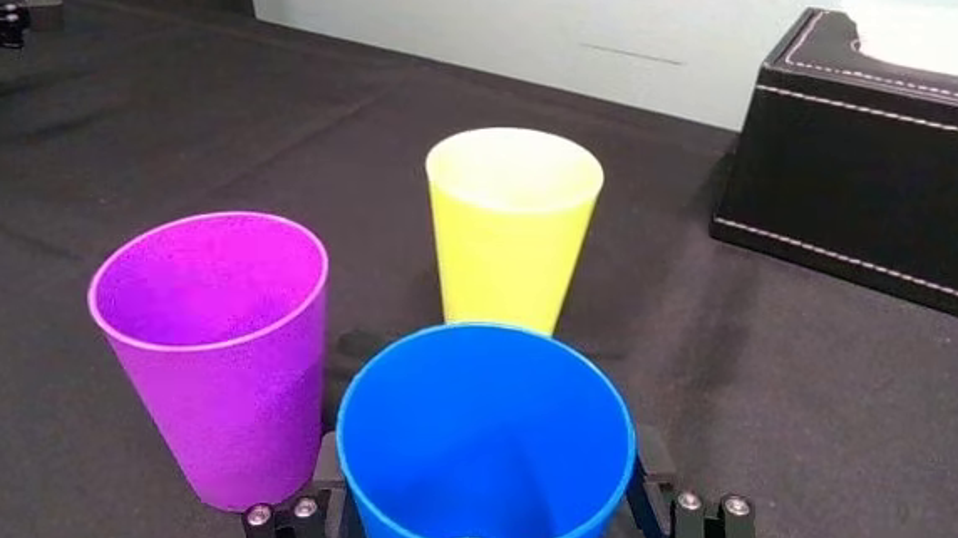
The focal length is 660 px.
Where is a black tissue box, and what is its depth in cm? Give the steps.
Location: (870, 168)
Edge pixels: (840, 277), (909, 67)
Apparent size = √((909 - 840)² + (277 - 67)²) = 221 px
True size ≈ 10.1 cm
Distance = focal length · true size / apparent size = 660 · 10.1 / 221 = 30.2 cm
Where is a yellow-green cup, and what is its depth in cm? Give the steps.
Location: (513, 227)
Edge pixels: (433, 219), (584, 236)
Apparent size = √((584 - 433)² + (236 - 219)²) = 152 px
True size ≈ 5.4 cm
Distance = focal length · true size / apparent size = 660 · 5.4 / 152 = 23.4 cm
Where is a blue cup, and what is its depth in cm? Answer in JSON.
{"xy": [484, 476], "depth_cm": 18.7}
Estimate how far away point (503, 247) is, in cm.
22.3
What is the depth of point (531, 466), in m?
0.181
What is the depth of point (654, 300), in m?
0.309
